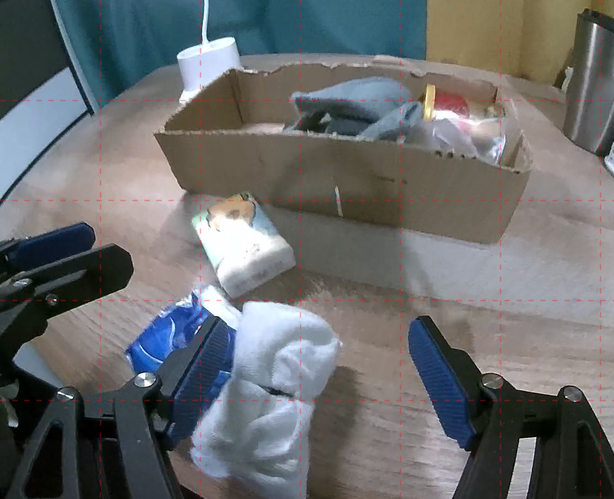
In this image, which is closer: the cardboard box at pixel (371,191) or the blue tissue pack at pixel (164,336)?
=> I'd say the blue tissue pack.
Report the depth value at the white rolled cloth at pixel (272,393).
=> The camera is 11.6 centimeters from the white rolled cloth at pixel (272,393).
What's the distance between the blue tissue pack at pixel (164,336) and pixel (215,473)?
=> Around 7.9 centimeters, point to point.
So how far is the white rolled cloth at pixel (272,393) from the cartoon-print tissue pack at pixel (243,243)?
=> Approximately 9.1 centimeters.
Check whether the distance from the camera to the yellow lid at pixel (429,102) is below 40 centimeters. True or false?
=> true
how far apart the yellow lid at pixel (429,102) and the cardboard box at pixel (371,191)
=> About 8.3 centimeters, straight-line.
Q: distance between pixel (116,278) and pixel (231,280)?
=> About 7.2 centimeters apart.
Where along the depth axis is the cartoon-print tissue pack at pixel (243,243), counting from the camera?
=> It's 17.6 centimeters away.
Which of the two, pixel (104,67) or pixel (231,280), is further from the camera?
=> Pixel (104,67) is more distant.
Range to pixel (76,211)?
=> 27.2 centimeters or so.
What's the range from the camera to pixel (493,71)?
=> About 37.0 centimeters from the camera.
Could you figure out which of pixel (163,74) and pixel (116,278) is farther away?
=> Pixel (163,74).
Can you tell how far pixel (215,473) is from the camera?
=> I'd say 9.9 centimeters.
